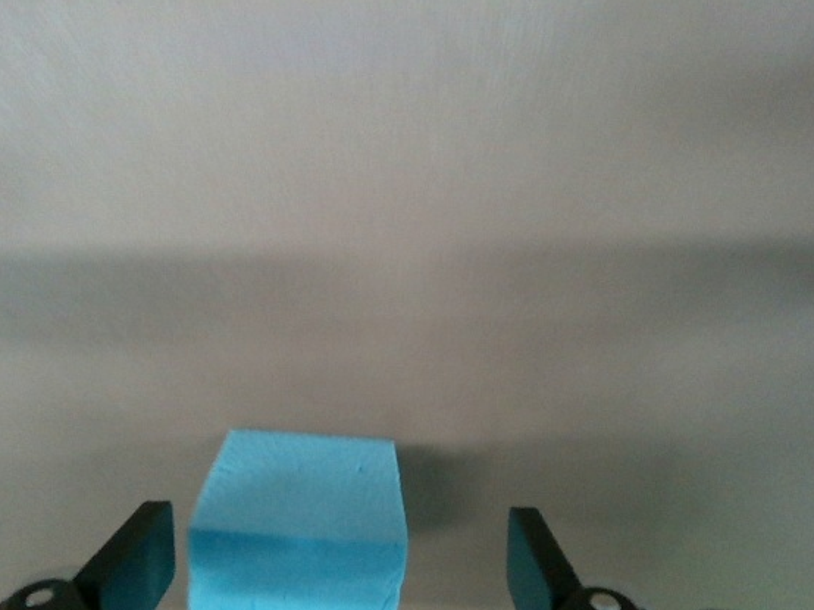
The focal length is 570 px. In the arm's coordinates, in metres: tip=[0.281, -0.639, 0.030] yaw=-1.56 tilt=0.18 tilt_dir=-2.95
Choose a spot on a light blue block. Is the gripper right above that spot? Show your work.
Light blue block: at (300, 541)
Where the gripper would land: (342, 536)
Offset right in the picture ≈ -0.010 m
Offset up in the picture ≈ 0.010 m
Picture right, in the arm's axes = (cos(yaw), sin(yaw)) = (cos(-1.56), sin(-1.56)) = (0.011, -1.000)
Picture up, in the arm's axes = (-sin(yaw), cos(yaw)) = (1.000, 0.011)
Move = offset right × picture right + offset up × picture up = -0.010 × (0.011, -1.000) + 0.010 × (1.000, 0.011) = (0.010, 0.010) m
Target = tip + move = (0.281, -0.639) + (0.010, 0.010) = (0.291, -0.629) m
Length of the move = √(0.010² + 0.010²) = 0.014 m
Lined up (within 0.02 m)? 0.014 < 0.02, so yes
